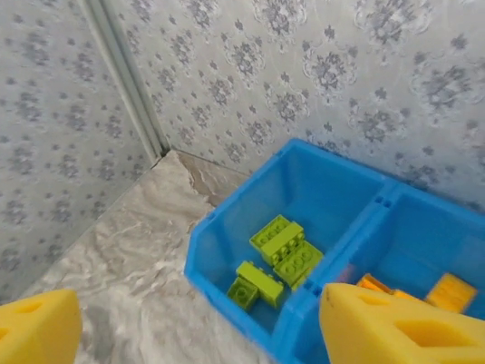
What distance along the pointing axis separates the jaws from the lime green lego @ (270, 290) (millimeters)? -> roughly 265 millimeters
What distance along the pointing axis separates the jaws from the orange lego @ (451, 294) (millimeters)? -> roughly 228 millimeters
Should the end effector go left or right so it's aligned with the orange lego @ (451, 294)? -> right
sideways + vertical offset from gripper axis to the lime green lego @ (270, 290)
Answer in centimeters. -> 9.3 centimeters right, 25.4 centimeters down
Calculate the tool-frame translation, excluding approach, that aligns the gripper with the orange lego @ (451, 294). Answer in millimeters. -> 290 millimeters right, 227 millimeters down
